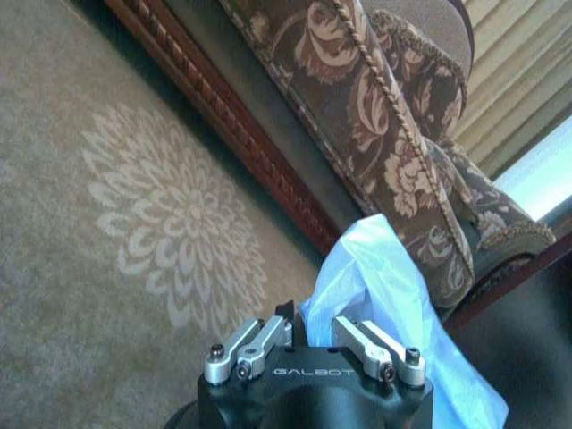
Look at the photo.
1. nearer the camera? point (159, 163) or point (445, 29)
It looks like point (159, 163) is nearer.
2. Could you estimate how far point (148, 250) is from the camera? A rough figure will do.
47 centimeters or so.
3. Compare point (37, 401) with point (172, 284): which one is closer to the camera?
Point (37, 401) sits closer.
4. I need the actual distance from point (166, 57) to point (159, 163), not the on-screen one. A rough figure will do.
Best guess: 17 centimeters.
5. So how far away from us is point (317, 120) in this picture? A rough figure will do.
Estimated at 66 centimeters.
